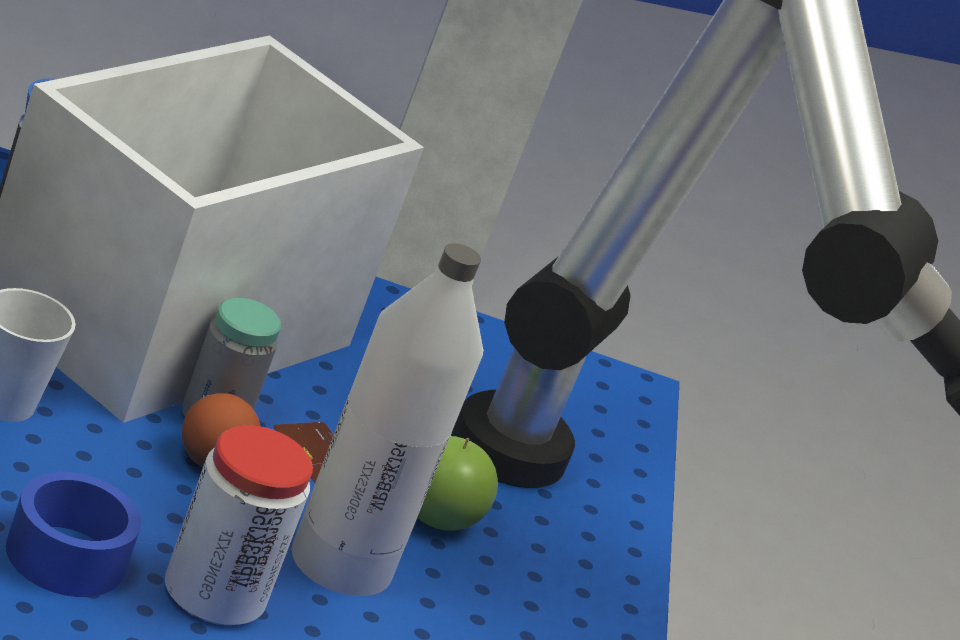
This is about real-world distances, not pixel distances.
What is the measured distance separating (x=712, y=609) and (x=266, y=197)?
1464 mm

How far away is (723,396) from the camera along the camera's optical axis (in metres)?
4.183

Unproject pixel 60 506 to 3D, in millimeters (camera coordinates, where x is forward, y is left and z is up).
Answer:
(2276, 334, -148)

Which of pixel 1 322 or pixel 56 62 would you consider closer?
pixel 1 322

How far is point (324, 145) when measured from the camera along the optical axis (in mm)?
2619

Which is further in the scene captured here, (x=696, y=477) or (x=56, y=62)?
(x=56, y=62)

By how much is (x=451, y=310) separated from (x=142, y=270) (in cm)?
30.6

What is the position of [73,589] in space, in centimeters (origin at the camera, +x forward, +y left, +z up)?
(221.7, 31.5, -20.9)

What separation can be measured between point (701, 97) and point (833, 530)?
1702 mm

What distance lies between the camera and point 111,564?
2.219m

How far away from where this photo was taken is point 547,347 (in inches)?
98.27

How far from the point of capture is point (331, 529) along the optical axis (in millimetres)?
2318

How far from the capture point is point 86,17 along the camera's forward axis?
4513mm

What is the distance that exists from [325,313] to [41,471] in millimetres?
362

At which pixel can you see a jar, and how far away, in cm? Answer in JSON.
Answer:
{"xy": [239, 525], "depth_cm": 219.6}

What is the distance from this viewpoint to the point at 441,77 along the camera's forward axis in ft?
12.666

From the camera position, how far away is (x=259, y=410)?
2.527 m

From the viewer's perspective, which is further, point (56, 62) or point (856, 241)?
point (56, 62)
